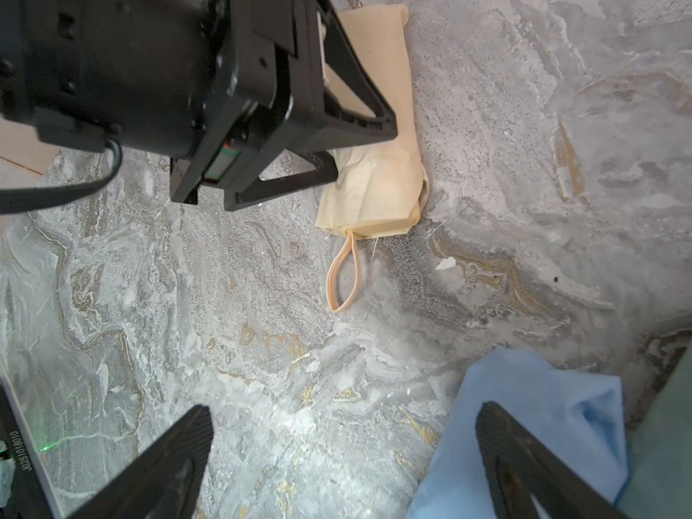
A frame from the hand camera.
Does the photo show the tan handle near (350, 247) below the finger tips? No.
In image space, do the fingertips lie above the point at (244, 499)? Yes.
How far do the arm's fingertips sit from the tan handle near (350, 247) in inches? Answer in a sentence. The tan handle is located 5 inches from the end effector's fingertips.
